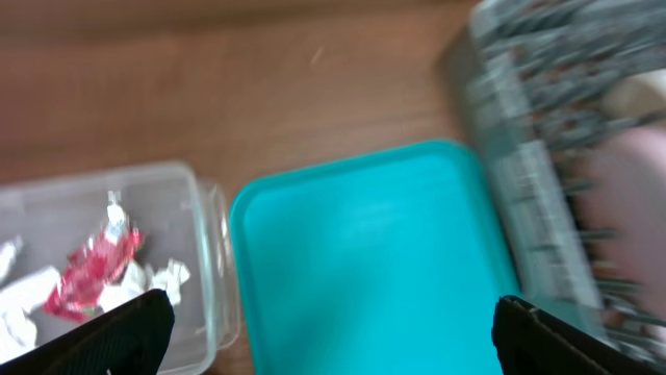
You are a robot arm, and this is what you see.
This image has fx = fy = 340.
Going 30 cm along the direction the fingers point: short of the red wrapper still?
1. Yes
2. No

2

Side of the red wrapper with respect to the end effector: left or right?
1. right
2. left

2

